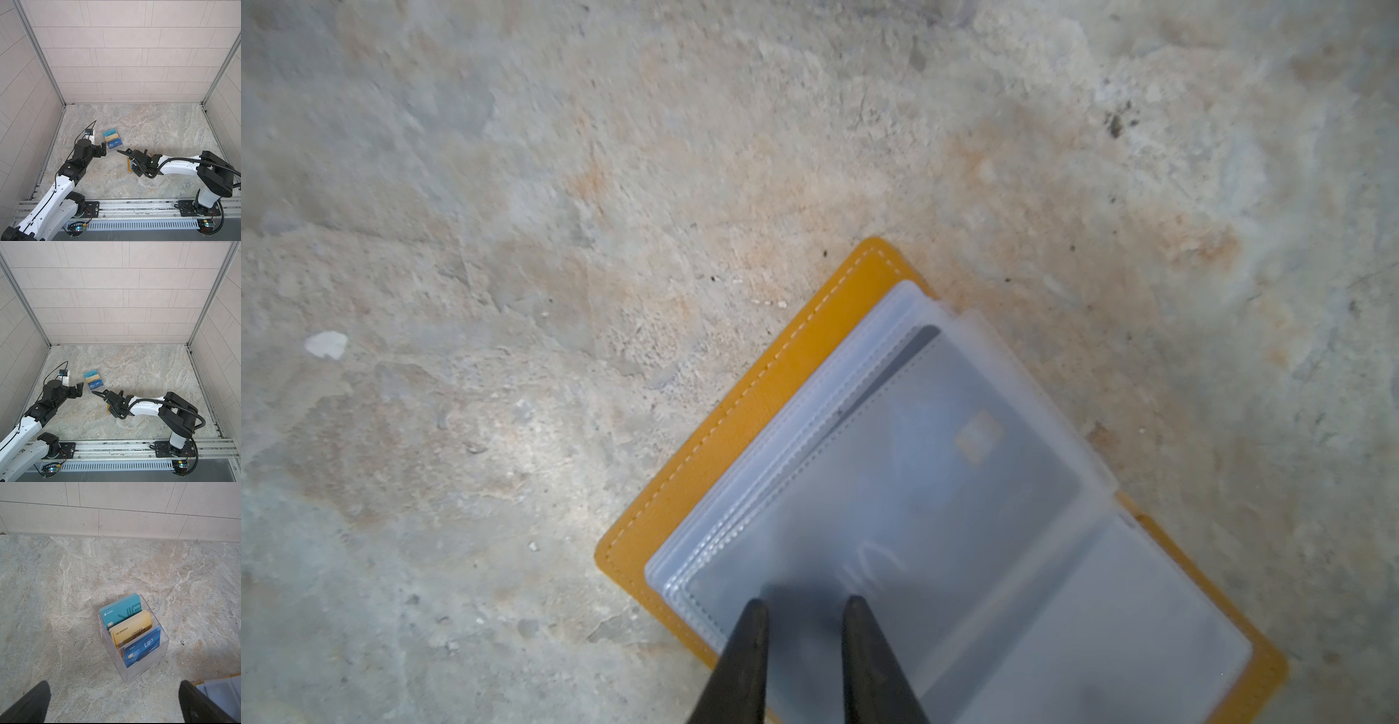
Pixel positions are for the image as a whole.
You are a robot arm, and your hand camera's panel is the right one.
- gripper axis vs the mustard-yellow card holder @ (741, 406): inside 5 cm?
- Yes.
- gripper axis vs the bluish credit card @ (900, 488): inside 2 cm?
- No.
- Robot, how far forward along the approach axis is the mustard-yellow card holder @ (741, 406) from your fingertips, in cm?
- 3.1 cm.
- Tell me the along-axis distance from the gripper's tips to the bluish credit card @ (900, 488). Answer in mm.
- 17 mm.
